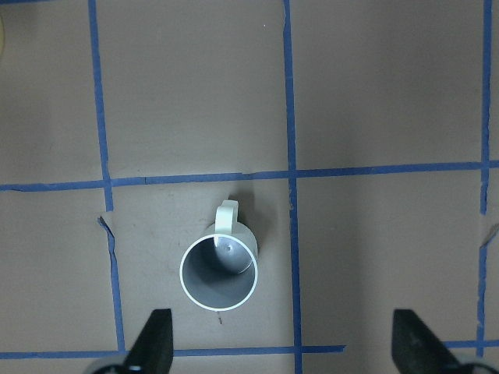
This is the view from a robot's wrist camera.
the cup at <219, 268> lateral displacement from the gripper axis (inches): 2.2 to the left
the cup at <219, 268> ahead of fingertips along the gripper's axis (inches): 12.0
